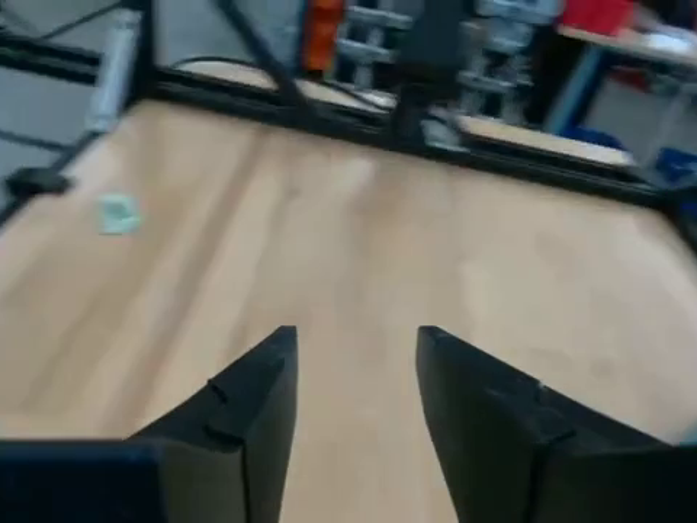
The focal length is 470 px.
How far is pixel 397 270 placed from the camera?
1.483 ft

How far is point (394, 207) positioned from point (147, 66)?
0.36 metres

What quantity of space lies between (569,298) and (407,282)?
0.17 metres

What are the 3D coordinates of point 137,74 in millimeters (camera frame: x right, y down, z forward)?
(-271, -239, 578)

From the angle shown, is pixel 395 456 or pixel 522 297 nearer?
pixel 395 456

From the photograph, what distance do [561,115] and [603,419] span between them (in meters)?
2.65

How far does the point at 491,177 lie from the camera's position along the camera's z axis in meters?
0.64

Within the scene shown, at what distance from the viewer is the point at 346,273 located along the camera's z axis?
433 mm

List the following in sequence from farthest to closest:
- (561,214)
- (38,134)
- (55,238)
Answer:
1. (38,134)
2. (561,214)
3. (55,238)

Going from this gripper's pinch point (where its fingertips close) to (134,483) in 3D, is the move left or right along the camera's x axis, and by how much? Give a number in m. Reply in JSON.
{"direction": "left", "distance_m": 0.018}

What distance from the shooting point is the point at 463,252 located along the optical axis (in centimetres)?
49.8

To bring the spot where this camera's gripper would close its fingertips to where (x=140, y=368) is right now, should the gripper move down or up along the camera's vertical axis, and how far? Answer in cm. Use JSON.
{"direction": "down", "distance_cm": 5.5}

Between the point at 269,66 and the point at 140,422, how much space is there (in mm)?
452

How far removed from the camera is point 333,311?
1.289 feet

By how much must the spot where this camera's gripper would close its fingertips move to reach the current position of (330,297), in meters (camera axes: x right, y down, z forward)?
(-0.018, 0.012, 0.296)

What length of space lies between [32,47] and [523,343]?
0.70 m

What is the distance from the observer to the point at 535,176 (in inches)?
25.53

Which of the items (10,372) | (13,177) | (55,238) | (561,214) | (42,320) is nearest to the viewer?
(10,372)

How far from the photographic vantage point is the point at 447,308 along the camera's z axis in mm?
428

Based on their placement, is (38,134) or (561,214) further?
(38,134)

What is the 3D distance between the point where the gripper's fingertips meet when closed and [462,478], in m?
0.04

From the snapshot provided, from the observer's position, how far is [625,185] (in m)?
0.67

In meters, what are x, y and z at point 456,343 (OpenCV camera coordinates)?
(0.021, 0.016, 0.096)

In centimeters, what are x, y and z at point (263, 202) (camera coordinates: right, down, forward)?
(-9.0, -6.2, 48.8)

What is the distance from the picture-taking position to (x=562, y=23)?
75.71 inches

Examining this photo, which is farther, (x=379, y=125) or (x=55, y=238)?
(x=379, y=125)

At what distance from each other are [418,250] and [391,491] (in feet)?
0.82
